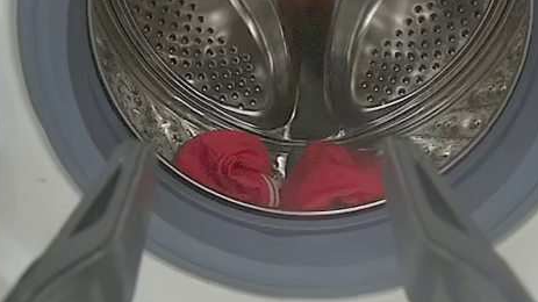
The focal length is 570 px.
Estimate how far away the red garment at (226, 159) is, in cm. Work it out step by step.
True size ~ 9.7 cm
Edges: (183, 144), (276, 178)
Apparent size = sqrt((276 - 183)**2 + (178 - 144)**2) = 99 px
Depth = focal length * true size / apparent size = 570 * 9.7 / 99 = 55.8 cm
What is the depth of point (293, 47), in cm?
73.4
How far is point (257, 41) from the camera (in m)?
0.732
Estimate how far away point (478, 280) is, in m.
0.069
